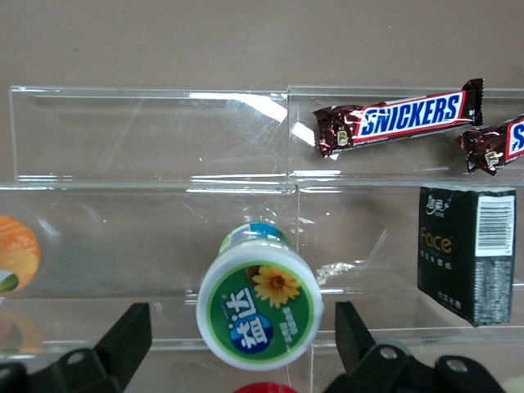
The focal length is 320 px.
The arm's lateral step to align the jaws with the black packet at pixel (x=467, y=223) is 11.8 cm to the right.
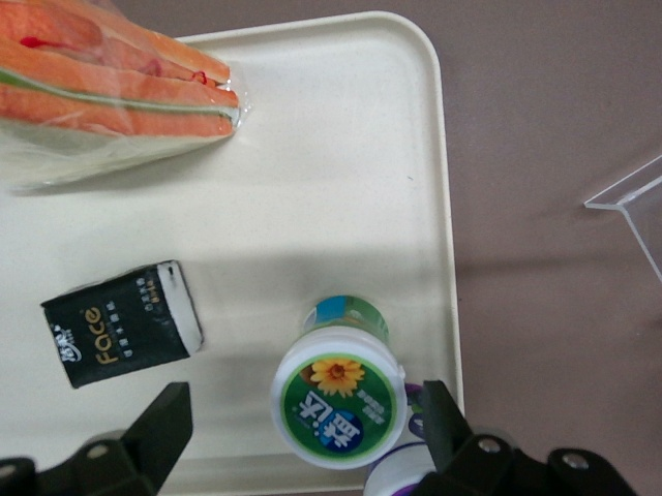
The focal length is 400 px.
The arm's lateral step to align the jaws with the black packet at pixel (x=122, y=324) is 10.4 cm to the left.
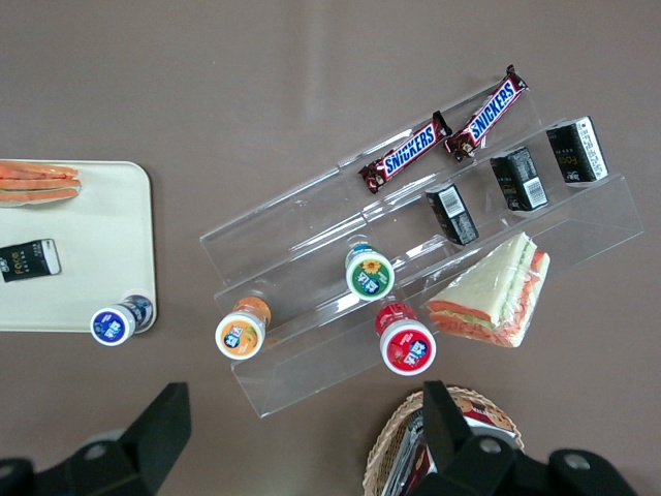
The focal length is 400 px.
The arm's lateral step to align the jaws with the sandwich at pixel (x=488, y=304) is 15.5 cm to the right.
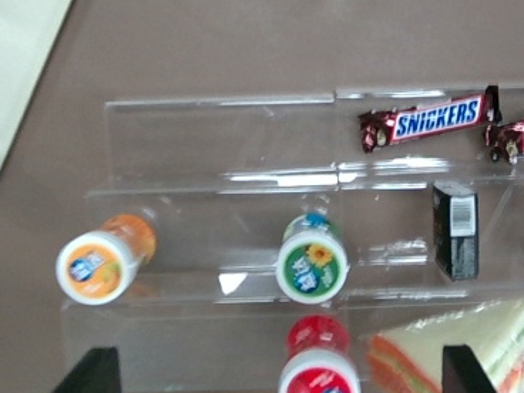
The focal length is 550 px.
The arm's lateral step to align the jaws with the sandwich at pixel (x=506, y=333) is 14.6 cm to the right.
